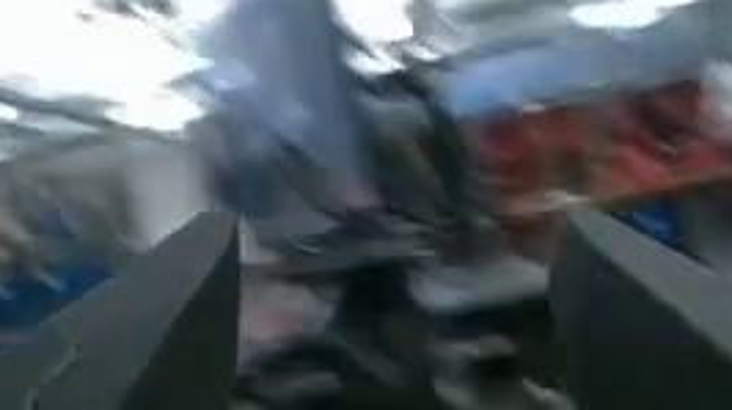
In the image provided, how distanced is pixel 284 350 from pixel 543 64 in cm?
436.7

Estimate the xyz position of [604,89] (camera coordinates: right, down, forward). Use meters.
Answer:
(1.266, -0.625, 4.808)

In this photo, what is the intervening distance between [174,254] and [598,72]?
16.084 feet

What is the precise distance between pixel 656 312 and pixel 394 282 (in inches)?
22.73

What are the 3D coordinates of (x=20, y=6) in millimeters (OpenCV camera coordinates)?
(-1510, -860, 3732)

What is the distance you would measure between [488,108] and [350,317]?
4327 mm

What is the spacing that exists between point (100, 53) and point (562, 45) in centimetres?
242.9

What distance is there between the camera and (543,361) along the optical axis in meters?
1.633

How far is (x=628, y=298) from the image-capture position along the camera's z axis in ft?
0.282

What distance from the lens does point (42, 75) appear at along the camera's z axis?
385.6 cm

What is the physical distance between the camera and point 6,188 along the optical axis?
3796mm

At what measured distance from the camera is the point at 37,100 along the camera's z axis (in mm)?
3845

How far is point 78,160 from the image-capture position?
396.3 cm

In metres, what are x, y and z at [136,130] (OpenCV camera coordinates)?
(-1.068, -0.345, 4.070)

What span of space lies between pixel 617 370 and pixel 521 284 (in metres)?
1.189

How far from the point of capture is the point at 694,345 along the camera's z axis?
75 mm

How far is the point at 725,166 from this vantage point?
15.550 ft

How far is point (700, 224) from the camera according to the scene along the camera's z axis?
478.0 centimetres
